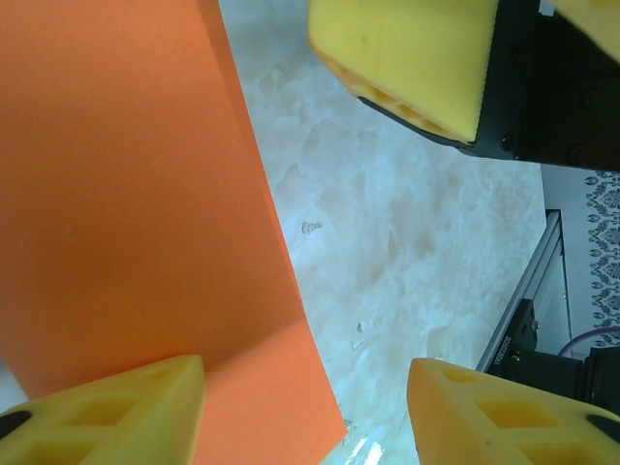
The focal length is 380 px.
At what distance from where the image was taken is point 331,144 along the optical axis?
19.6 centimetres

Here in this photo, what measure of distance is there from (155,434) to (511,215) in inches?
17.13

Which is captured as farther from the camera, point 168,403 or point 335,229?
point 335,229

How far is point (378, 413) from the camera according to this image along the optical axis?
234 mm

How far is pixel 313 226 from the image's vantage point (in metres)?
0.188

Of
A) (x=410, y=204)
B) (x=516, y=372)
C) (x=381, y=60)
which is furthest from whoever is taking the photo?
(x=516, y=372)

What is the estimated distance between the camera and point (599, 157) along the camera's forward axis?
0.092 meters

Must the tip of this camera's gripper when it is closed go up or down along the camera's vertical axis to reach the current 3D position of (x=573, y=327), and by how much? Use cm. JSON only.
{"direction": "down", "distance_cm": 12.9}

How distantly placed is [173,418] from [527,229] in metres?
0.495

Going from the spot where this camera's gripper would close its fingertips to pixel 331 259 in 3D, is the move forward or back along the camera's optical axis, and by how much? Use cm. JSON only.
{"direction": "forward", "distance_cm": 10.5}

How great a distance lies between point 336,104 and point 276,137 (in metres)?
0.048

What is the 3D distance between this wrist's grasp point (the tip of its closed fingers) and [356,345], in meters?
0.129

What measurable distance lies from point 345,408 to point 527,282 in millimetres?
366

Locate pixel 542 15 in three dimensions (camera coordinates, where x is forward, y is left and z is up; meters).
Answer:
(0.103, -0.066, 0.060)

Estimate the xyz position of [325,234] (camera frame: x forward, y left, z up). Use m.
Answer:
(0.194, -0.011, 0.000)

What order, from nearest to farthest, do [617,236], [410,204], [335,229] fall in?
[335,229] → [410,204] → [617,236]

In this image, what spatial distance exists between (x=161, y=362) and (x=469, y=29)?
0.112 m

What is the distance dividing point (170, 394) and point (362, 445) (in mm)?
187

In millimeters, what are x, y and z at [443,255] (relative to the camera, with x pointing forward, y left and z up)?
(294, -108, -15)

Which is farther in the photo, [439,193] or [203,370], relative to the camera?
[439,193]

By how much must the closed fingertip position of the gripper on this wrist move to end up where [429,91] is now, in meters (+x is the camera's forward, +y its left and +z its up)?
(0.005, -0.032, 0.072)

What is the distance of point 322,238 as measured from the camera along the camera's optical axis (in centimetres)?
19.3

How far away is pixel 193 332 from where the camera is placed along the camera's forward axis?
3.80 inches

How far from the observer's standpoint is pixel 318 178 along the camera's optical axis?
0.190 m

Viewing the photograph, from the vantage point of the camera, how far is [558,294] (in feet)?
1.969

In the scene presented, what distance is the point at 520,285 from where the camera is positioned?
0.455m

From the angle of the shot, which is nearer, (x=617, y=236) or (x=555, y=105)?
(x=555, y=105)
